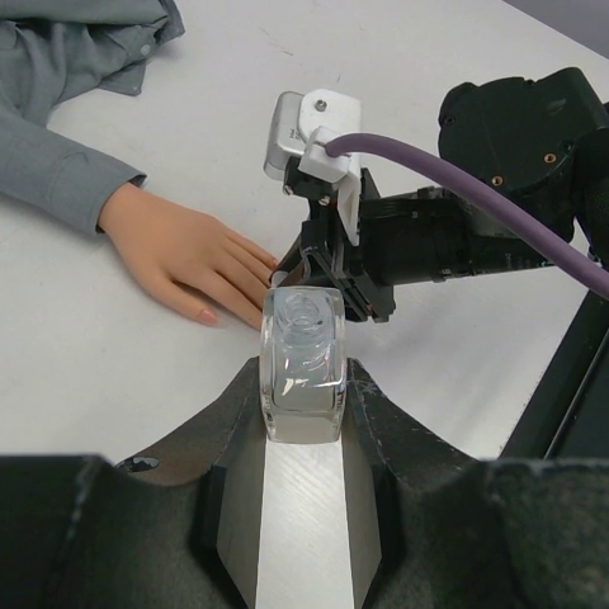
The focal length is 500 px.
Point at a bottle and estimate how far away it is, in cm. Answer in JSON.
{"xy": [303, 364], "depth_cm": 12.0}
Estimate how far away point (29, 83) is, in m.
0.47
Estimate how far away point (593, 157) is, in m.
0.21
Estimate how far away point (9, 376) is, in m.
0.38
